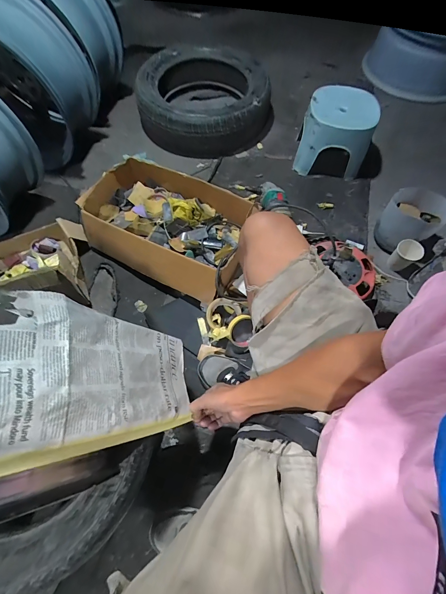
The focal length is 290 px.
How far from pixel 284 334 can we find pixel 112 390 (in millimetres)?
282

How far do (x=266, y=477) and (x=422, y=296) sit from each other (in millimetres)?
296

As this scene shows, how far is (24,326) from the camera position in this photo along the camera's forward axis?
351mm

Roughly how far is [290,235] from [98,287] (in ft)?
2.190

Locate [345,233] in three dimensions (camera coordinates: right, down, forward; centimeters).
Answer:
(40.1, -21.0, 95.4)

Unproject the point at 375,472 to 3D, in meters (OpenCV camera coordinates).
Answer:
(0.152, 0.176, 0.291)

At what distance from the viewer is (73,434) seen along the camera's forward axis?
1.201ft

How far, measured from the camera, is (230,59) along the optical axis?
1.118 metres

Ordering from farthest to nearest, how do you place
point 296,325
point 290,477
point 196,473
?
1. point 196,473
2. point 296,325
3. point 290,477

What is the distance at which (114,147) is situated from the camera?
1.153 m

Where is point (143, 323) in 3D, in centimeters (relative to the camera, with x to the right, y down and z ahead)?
(-22.6, 7.4, 82.4)

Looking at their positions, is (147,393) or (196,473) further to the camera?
(196,473)

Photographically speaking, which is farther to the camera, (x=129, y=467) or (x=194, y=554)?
(x=129, y=467)

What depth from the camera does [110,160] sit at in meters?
1.151

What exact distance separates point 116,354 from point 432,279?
43.8 centimetres

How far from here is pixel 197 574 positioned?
313 millimetres

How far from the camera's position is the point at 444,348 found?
0.218m

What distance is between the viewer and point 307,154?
98.4 cm

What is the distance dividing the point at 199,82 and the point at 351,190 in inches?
29.94

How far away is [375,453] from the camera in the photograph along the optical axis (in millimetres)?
291

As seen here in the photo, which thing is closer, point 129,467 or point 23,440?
point 23,440

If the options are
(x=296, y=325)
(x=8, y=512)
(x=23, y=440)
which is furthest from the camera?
(x=296, y=325)

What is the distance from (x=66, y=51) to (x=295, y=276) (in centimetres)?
101.8
